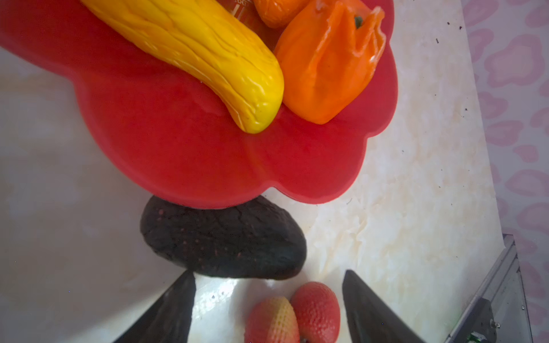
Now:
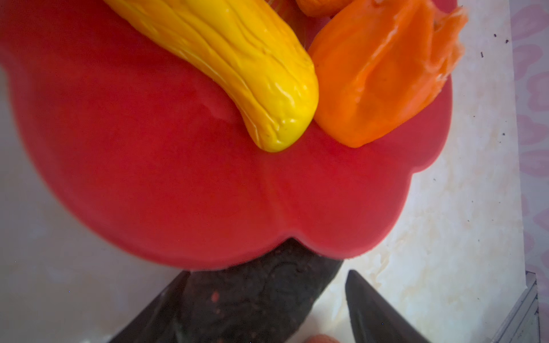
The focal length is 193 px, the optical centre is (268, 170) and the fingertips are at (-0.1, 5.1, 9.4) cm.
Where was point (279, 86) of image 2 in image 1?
[250, 78]
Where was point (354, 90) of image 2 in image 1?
[309, 76]
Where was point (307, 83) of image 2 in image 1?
[272, 74]
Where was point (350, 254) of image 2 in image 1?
[320, 200]
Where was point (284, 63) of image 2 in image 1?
[252, 61]
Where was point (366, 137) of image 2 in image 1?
[326, 113]
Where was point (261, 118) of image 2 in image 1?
[240, 105]
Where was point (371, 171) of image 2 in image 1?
[334, 137]
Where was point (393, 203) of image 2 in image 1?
[353, 161]
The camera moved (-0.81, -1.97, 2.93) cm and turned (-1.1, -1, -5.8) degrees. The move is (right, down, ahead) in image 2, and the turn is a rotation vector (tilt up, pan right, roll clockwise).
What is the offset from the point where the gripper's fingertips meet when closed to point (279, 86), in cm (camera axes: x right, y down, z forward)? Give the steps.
In image 1: (250, 78)
Lens distortion: small
Without the rotation = (250, 78) rotated by (1.1, 1, 5.8) degrees = (263, 72)
Disparity in x = 263 - 279 = -16 px
Pixels from centre = 263 - 268 = -5 px
Depth = (focal length * move right - pixels from centre * move ahead) / disparity = (193 * (-0.81) - (-5) * 2.93) / (-16) = (-156.33 - (-14.65)) / (-16) = -141.68 / (-16) = 8.9 cm
Right of the camera: about 0.5 cm
Down from the camera: about -3.6 cm
Offset = (right, down, depth) - fingertips = (0.5, -3.6, 8.9) - (-0.1, 5.1, 9.4) = (0.6, -8.7, -0.5) cm
Between the fingers? no
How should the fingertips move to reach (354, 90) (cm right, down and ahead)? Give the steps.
In image 1: (309, 76)
Lens distortion: small
Without the rotation = (309, 76) rotated by (1.1, 1, 5.8) degrees = (323, 76)
Disparity in x = 323 - 354 = -31 px
Pixels from centre = 323 - 268 = 55 px
Depth = (focal length * move right - pixels from centre * move ahead) / disparity = (193 * (-0.81) - 55 * 2.93) / (-31) = (-156.33 - 161.15) / (-31) = -317.48 / (-31) = 10.2 cm
Right of the camera: about 4.6 cm
Down from the camera: about -4.0 cm
Offset = (right, down, depth) - fingertips = (4.6, -4.0, 10.2) - (-0.1, 5.1, 9.4) = (4.7, -9.1, 0.8) cm
Between the fingers? no
